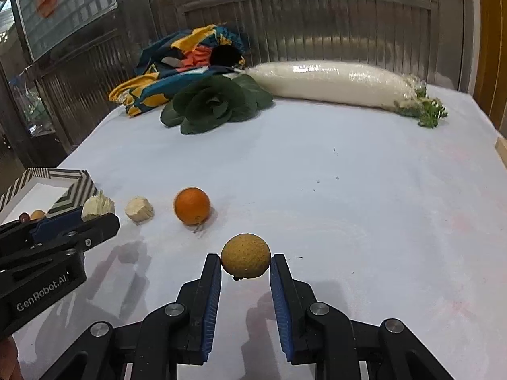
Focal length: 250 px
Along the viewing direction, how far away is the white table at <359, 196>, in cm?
21 cm
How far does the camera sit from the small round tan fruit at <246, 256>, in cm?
12 cm
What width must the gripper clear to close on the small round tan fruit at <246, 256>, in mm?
25 mm
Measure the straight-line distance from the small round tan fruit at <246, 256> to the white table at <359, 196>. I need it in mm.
147 mm
